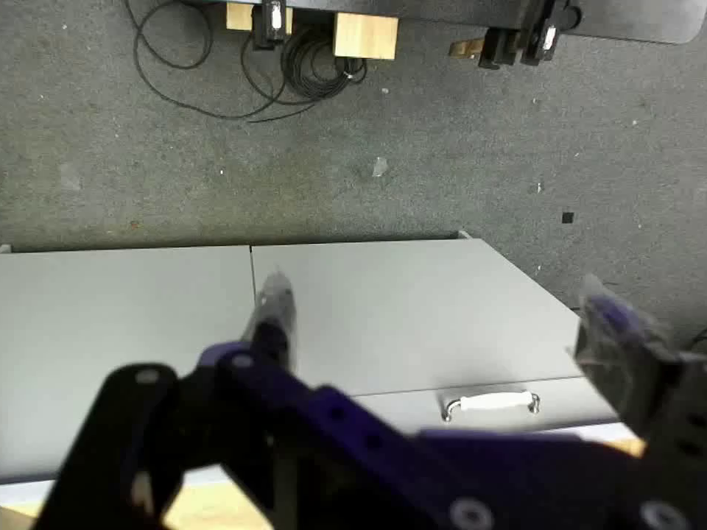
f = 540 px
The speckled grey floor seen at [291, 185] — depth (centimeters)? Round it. about 117 centimeters
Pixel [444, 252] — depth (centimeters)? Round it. about 115 centimeters
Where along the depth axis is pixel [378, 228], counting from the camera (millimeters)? about 1246 millimeters
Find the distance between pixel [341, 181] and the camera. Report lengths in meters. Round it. about 1.19 meters
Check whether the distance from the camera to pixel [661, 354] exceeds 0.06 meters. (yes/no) yes
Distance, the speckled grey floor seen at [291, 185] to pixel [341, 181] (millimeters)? about 110 millimeters
